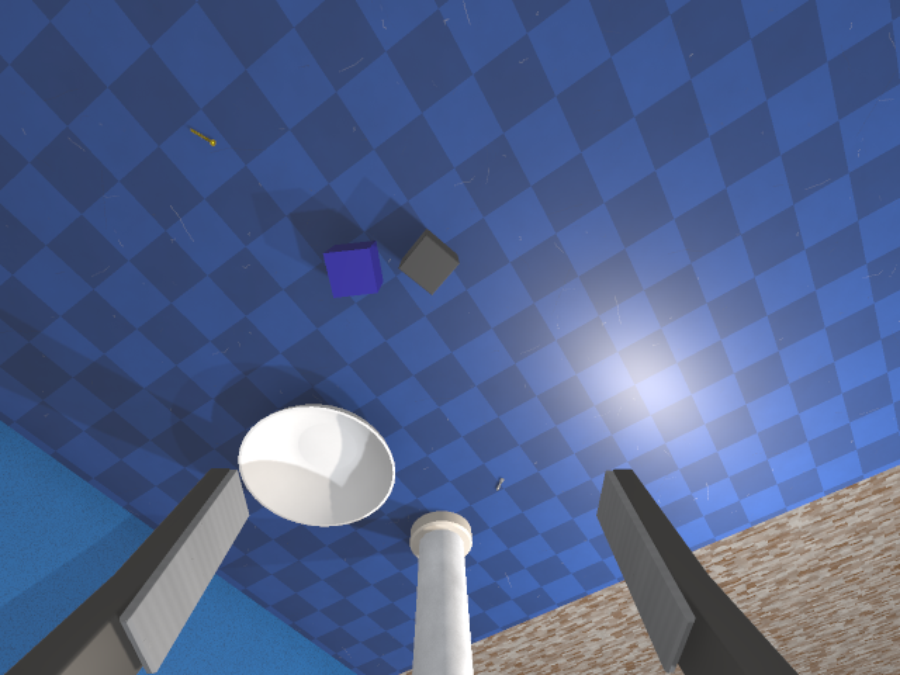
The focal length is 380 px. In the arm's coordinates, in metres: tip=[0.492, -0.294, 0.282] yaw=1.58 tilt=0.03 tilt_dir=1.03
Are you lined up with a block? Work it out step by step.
Block: pixel (429, 262)
Going straight down, the gripper lands at: (432, 259)
Gap right in the image ≈ -0.003 m
Gap up in the image ≈ -0.002 m
Image right, in the arm's axes = (cos(yaw), sin(yaw)) = (cos(1.58), sin(1.58)) = (-0.009, 1.000)
Image up, in the arm's axes = (-sin(yaw), cos(yaw)) = (-1.000, -0.009)
Move = gap right × image right + gap up × image up = -0.003 × (-0.009, 1.000) + (-0.002) × (-1.000, -0.009) = (0.002, -0.003) m
New position = tip + move = (0.492, -0.294) + (0.002, -0.003) = (0.494, -0.297) m
Distance to move = √(0.002² + (-0.003)²) = 0.004 m
Lined up (within 0.02 m)? 0.004 < 0.02, so yes
